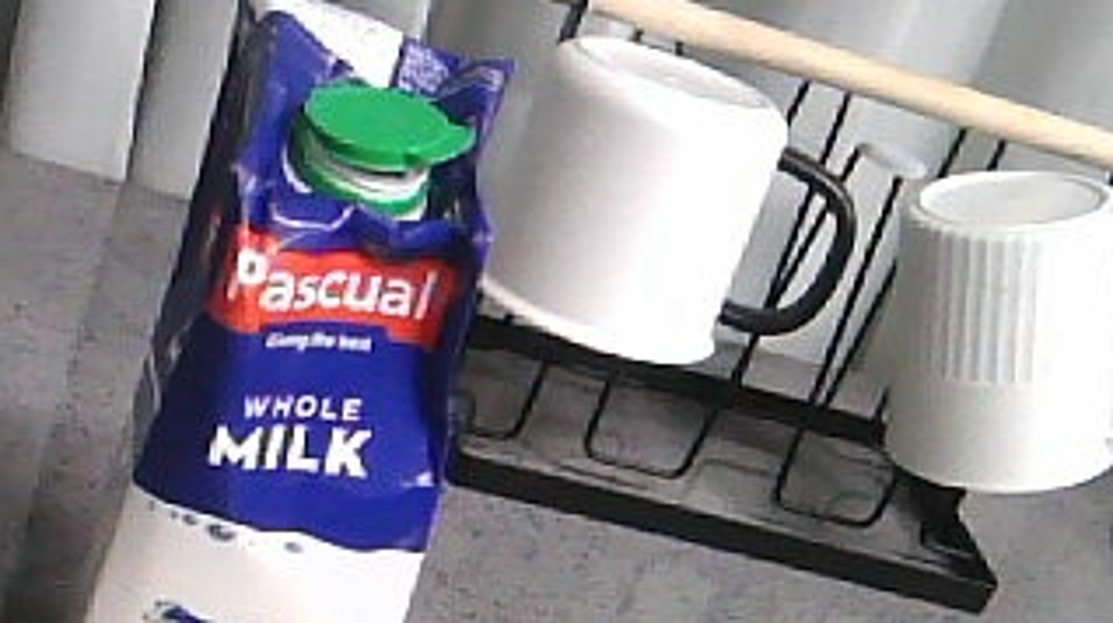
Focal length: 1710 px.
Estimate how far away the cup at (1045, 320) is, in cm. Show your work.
True size: about 11.3 cm
Edge pixels: (1022, 492), (1065, 177)
Apparent size = sqrt((1065 - 1022)^2 + (492 - 177)^2) = 318 px
Distance = focal length * true size / apparent size = 1710 * 11.3 / 318 = 60.8 cm
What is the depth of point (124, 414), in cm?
59.8
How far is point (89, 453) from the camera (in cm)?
57.1
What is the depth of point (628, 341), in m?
0.584
